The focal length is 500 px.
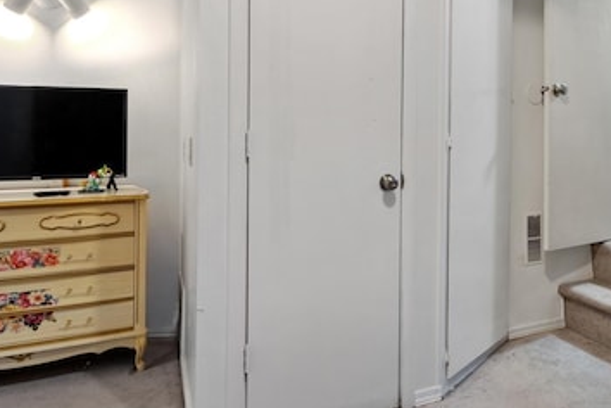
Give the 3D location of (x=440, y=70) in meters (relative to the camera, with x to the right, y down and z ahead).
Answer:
(0.58, -0.57, 2.04)

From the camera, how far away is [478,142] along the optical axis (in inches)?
88.8

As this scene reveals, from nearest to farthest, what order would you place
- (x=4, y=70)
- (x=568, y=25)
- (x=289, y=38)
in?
(x=289, y=38) → (x=568, y=25) → (x=4, y=70)

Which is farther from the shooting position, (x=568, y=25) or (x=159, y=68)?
(x=159, y=68)

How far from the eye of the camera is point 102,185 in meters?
2.82

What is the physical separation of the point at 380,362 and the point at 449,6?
153cm

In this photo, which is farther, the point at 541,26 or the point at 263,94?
the point at 541,26

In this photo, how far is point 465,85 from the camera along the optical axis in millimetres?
2149

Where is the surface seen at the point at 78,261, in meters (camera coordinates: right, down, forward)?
(-1.04, 0.25, 2.69)

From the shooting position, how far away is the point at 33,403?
2563 mm

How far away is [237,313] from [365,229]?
561mm

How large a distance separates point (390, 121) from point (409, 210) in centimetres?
38

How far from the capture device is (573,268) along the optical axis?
2.84m

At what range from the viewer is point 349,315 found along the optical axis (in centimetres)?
206

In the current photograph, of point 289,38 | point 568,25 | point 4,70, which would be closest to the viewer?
point 289,38

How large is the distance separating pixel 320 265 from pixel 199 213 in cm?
49

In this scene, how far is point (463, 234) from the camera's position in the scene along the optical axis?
7.35 feet

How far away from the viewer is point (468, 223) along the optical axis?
2.26m

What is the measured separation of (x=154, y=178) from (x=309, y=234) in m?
1.55

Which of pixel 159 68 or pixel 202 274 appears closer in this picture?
pixel 202 274

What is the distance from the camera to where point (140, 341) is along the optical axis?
2786mm

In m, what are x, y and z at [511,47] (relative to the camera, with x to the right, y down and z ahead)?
(1.08, -0.82, 2.42)

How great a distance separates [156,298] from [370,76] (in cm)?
203
